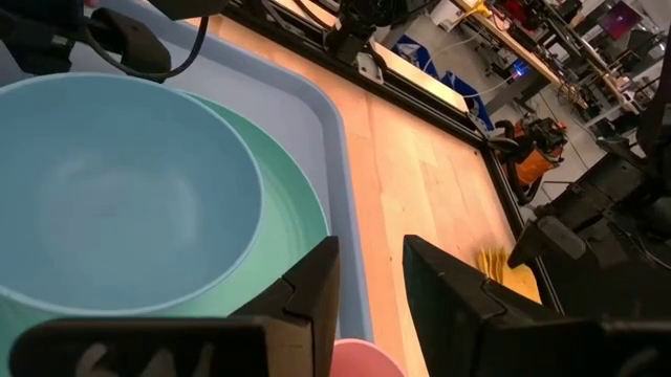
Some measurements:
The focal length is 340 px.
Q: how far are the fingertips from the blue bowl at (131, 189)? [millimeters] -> 208 millimeters, roughly.
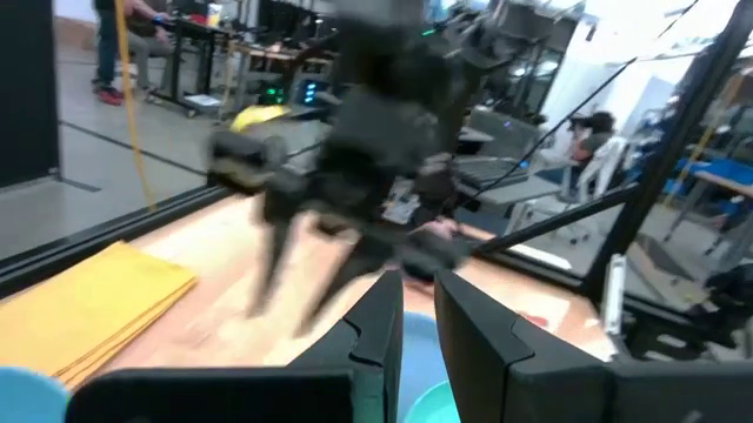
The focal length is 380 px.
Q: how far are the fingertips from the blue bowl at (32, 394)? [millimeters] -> 265 millimeters, roughly.
